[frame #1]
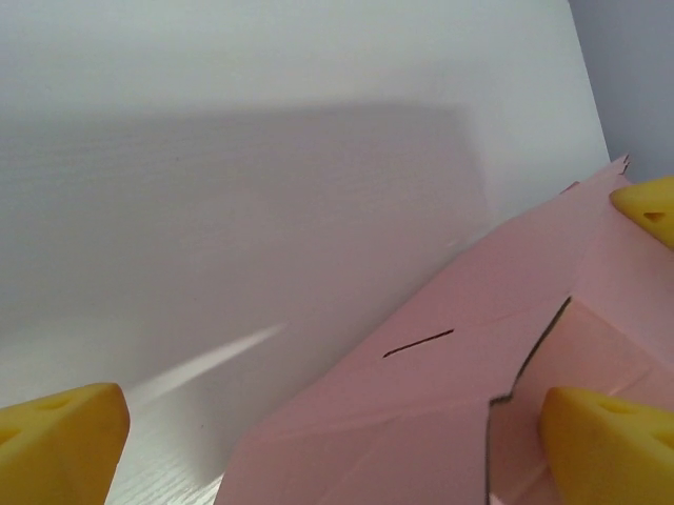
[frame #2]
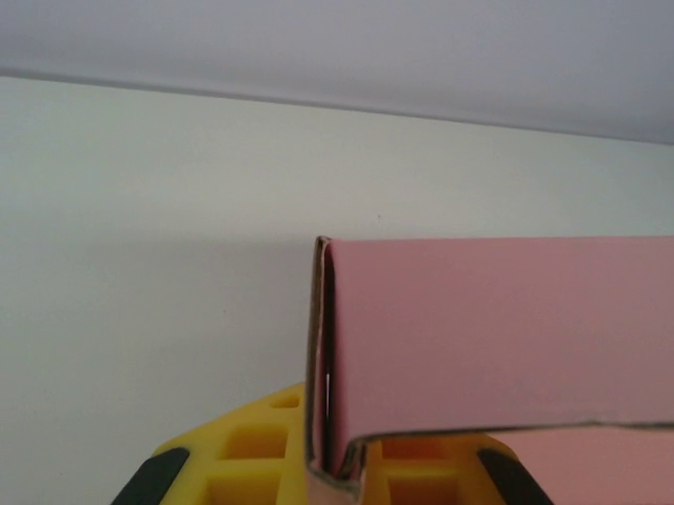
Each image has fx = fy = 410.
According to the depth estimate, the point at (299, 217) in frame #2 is 34.8 centimetres from the camera.
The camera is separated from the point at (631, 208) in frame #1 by 16.5 centimetres.
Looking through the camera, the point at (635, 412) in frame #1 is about 7.6 centimetres away.
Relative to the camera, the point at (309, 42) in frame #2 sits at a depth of 45.7 centimetres.
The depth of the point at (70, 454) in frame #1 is 7.4 centimetres.
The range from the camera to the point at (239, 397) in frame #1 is 17.9 centimetres.
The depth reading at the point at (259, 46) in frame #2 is 45.4 centimetres.
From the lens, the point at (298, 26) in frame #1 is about 23.9 centimetres away.
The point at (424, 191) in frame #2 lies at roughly 41.2 centimetres from the camera.
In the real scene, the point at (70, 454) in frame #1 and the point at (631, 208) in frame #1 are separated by 19.8 centimetres, point to point.
